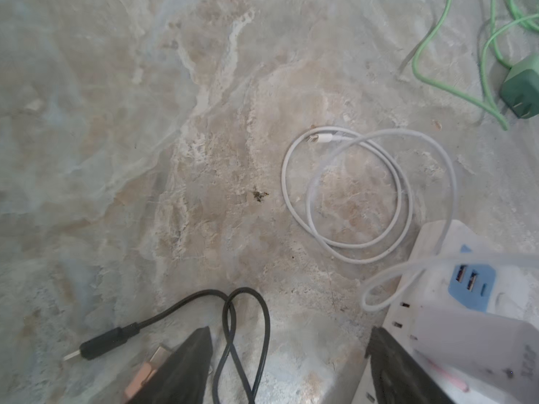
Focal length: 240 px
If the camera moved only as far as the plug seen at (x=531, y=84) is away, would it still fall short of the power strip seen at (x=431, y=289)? no
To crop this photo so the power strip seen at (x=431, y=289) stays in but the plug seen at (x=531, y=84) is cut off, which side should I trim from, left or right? right
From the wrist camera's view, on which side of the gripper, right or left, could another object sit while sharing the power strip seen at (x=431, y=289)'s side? right
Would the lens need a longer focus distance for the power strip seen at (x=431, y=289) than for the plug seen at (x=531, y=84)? no
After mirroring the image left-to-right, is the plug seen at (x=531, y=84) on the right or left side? left
